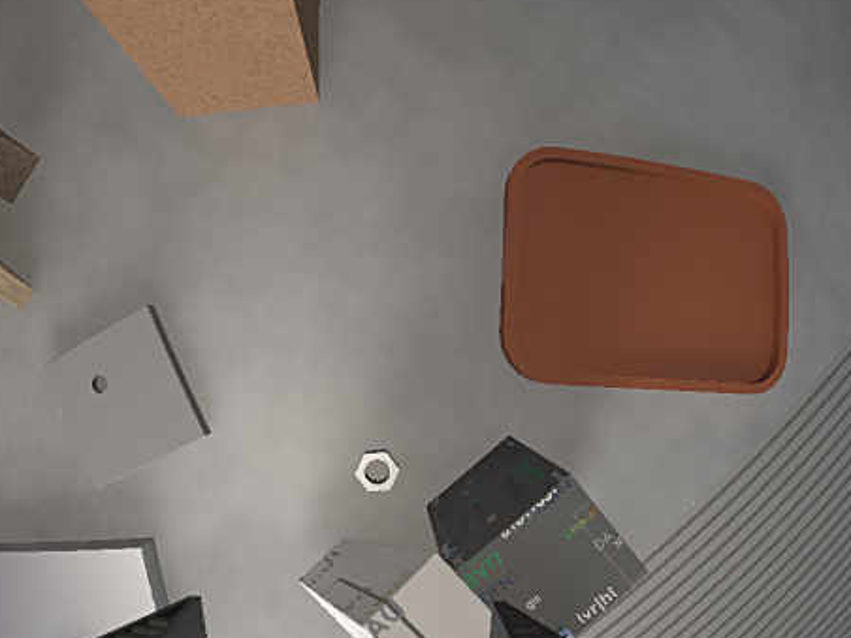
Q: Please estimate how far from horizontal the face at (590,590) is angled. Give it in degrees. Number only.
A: 0
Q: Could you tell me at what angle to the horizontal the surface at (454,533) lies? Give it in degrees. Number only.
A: 90
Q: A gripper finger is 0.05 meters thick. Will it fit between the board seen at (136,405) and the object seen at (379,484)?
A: yes
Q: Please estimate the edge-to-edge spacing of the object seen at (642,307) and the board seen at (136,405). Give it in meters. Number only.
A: 0.16
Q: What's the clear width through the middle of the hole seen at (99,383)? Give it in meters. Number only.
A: 0.01
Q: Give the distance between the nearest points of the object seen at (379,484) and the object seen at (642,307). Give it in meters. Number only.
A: 0.08
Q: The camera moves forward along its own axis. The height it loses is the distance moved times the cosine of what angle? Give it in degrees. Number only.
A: 5
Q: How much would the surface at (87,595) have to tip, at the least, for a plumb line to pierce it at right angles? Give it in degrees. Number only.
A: 0
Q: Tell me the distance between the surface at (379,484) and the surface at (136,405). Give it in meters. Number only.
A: 0.13
